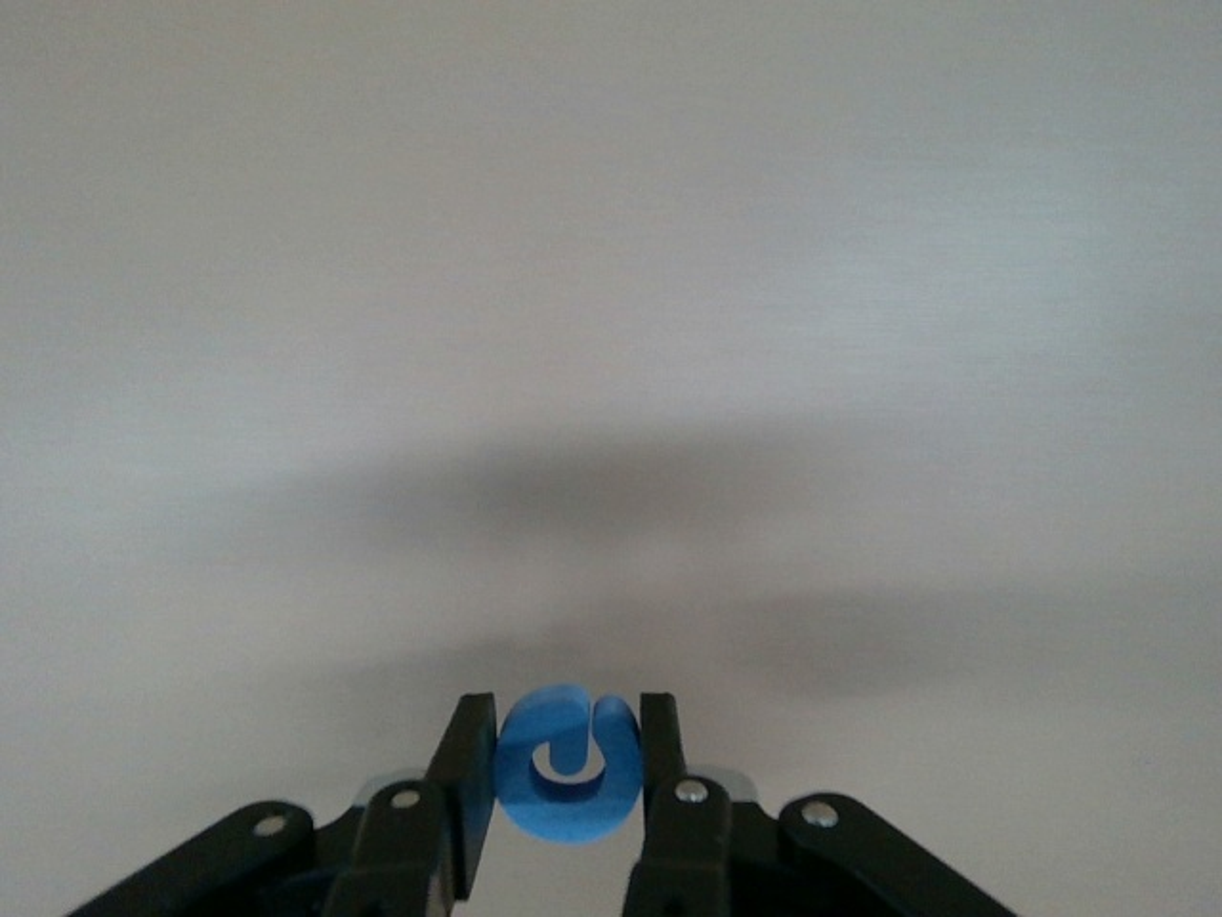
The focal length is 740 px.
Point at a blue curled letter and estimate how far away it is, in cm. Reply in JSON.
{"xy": [566, 812], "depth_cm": 14.9}
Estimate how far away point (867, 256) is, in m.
0.20
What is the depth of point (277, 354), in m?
0.23
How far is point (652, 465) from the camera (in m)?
0.22
